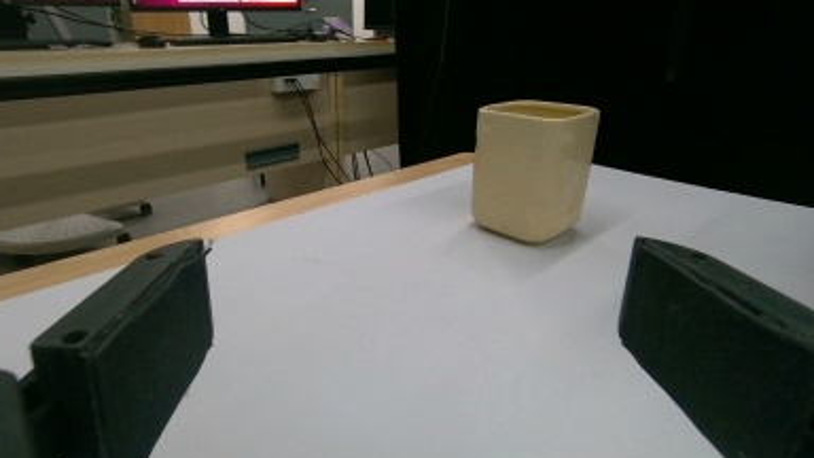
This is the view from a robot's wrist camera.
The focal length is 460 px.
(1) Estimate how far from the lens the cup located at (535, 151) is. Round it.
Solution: approximately 14 inches
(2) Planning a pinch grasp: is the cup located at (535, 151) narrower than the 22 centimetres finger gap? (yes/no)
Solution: yes
